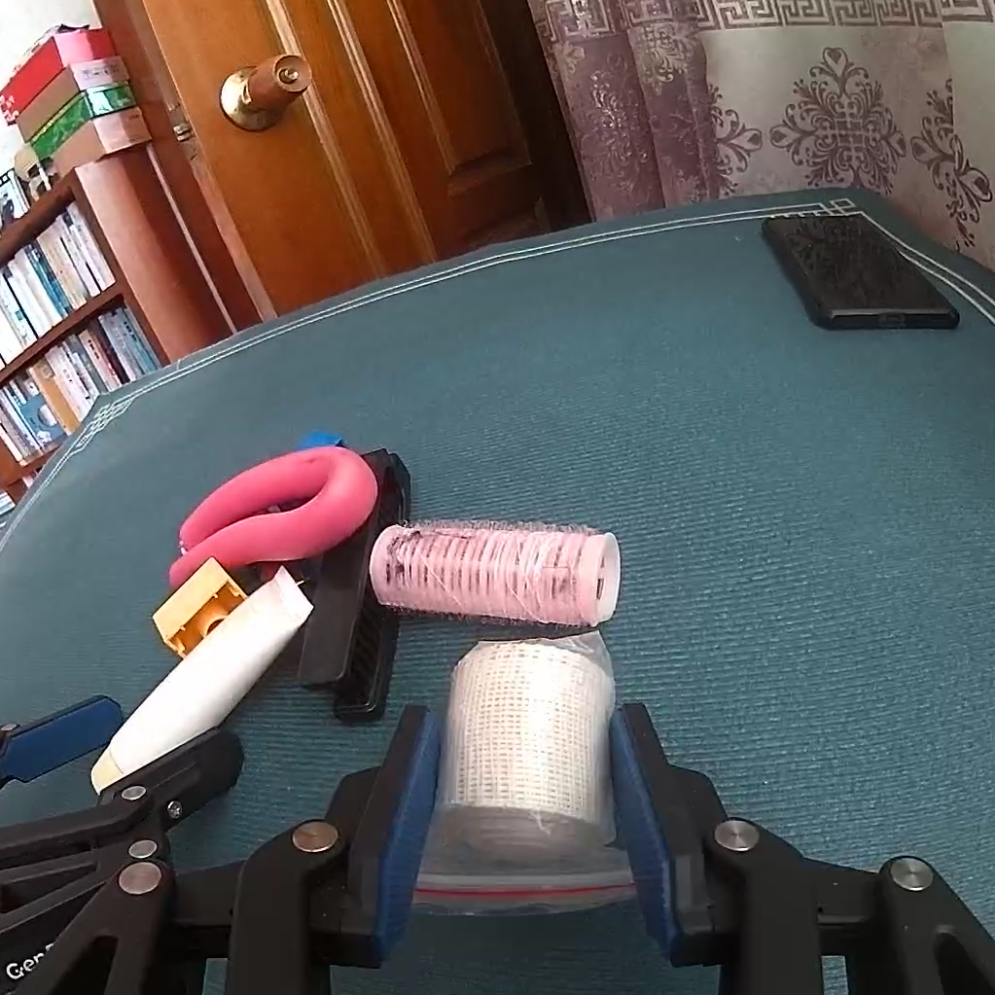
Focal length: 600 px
Query: If the image were flipped top-to-bottom, would the cream tube lie to the right or left of the white gauze roll?
Result: Left.
Query: Would rotating the camera to the left push the cream tube further from the centre of view?
Result: No.
Query: If the arm drove the camera straight at either of the white gauze roll or the cream tube at the same speed, which would leave less time to stop before impact?
Result: The white gauze roll.
Query: Which direction should the cream tube be pushed, away from the camera or toward the camera, so it ends up the same distance from the lens as the white gauze roll?
Result: Toward the camera.
